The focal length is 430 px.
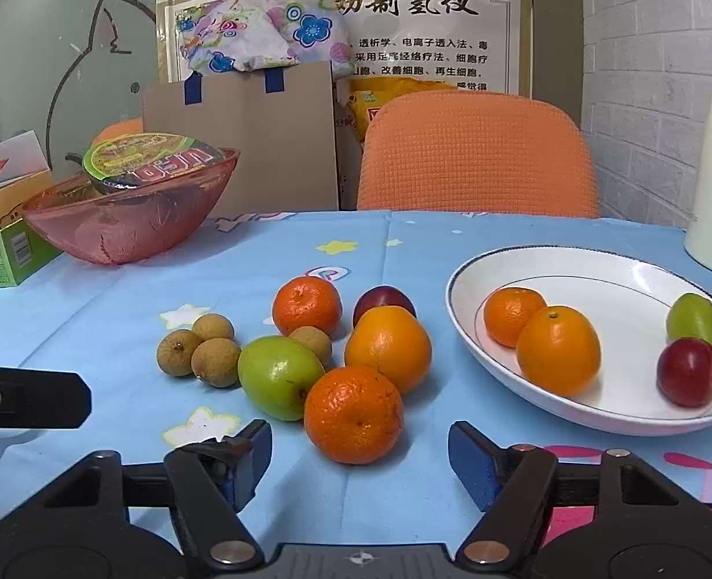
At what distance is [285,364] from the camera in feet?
0.625

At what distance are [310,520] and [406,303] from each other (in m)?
0.130

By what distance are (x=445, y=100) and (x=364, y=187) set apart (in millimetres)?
177

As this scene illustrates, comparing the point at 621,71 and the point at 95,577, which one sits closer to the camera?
the point at 95,577

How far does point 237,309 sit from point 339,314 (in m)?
0.091

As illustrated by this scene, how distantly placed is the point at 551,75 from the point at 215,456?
3.628 feet

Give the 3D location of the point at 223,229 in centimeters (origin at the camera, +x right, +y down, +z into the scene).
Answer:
(-15.0, -7.0, 47.6)

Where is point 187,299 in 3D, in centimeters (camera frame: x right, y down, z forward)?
(-13.3, 0.6, 32.5)

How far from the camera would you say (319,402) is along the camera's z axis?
0.168m

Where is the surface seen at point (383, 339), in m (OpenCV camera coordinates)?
(0.013, 0.022, 0.197)

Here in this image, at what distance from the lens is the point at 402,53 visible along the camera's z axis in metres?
0.929

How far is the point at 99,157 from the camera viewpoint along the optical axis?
0.383m

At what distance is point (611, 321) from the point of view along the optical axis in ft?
0.831

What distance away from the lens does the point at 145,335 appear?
0.278 meters

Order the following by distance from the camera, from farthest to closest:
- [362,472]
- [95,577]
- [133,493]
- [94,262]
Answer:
1. [94,262]
2. [362,472]
3. [133,493]
4. [95,577]

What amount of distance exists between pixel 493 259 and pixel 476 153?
1.119 feet

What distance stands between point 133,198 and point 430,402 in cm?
28.9

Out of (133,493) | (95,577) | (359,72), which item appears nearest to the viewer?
(95,577)

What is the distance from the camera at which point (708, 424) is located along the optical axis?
0.133 m

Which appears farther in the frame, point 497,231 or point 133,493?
point 497,231

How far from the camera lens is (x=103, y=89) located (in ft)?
3.471

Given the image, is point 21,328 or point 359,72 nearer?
point 21,328

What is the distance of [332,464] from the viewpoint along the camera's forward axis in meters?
0.175
